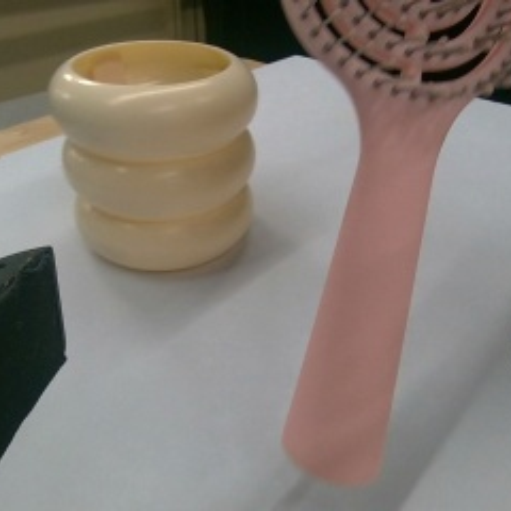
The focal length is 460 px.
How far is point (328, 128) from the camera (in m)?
0.41
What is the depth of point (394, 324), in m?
0.13
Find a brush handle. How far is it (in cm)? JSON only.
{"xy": [335, 429], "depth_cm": 13.7}
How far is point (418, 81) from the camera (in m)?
0.11
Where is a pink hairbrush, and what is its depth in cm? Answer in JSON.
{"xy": [418, 54], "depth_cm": 10.8}
